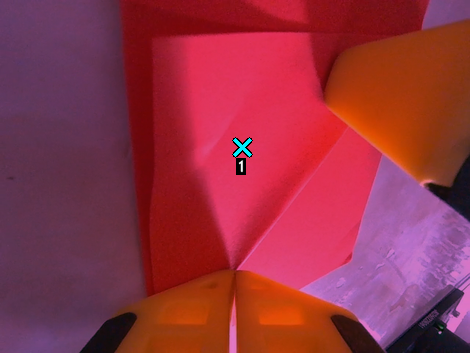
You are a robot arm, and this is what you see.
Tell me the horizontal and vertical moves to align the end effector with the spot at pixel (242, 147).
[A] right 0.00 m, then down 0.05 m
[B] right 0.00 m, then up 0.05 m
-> B
